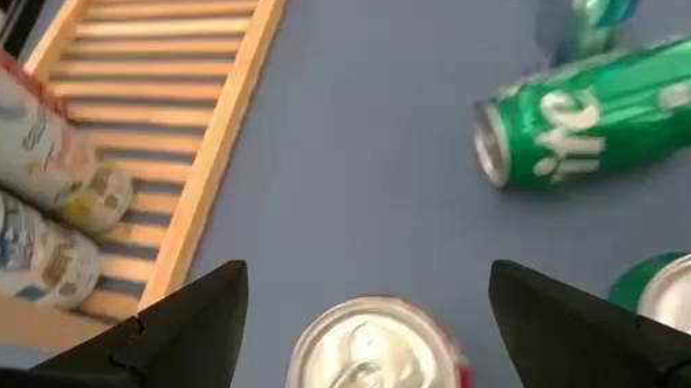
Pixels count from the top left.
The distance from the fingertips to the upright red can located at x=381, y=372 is five centimetres.
